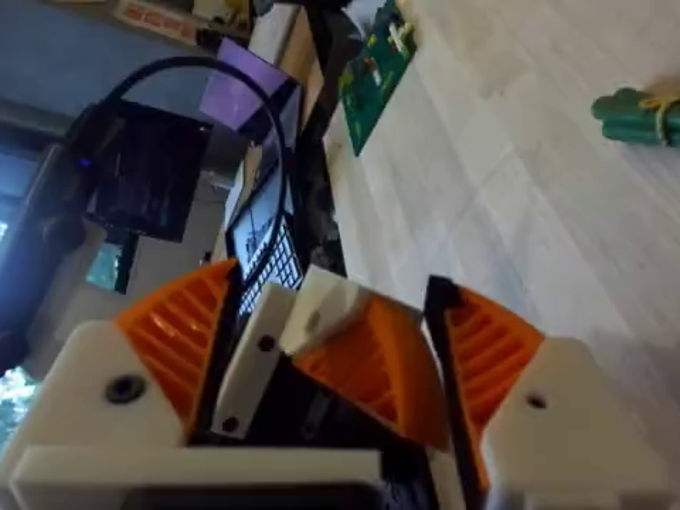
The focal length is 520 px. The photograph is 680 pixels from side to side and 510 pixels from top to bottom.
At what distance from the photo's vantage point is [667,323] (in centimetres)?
25.5

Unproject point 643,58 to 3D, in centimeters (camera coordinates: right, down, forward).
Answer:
(17.3, -11.2, 30.0)

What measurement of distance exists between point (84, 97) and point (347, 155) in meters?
2.580

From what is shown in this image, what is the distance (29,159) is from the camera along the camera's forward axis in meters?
2.883

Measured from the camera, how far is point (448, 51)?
0.514m

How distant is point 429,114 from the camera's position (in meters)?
0.523

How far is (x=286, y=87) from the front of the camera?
1443 millimetres

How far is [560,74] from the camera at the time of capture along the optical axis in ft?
1.183

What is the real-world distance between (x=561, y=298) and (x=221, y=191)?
1.905 metres

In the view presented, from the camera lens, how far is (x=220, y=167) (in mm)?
2123

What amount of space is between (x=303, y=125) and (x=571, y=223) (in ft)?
3.460

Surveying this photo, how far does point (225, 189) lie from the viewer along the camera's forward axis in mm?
2074

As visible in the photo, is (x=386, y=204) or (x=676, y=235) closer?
(x=676, y=235)

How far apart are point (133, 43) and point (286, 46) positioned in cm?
127.8

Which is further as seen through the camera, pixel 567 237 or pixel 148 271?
pixel 148 271

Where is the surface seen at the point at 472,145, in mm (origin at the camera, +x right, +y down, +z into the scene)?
(112, -93, 441)

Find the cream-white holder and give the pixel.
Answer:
(326, 306)
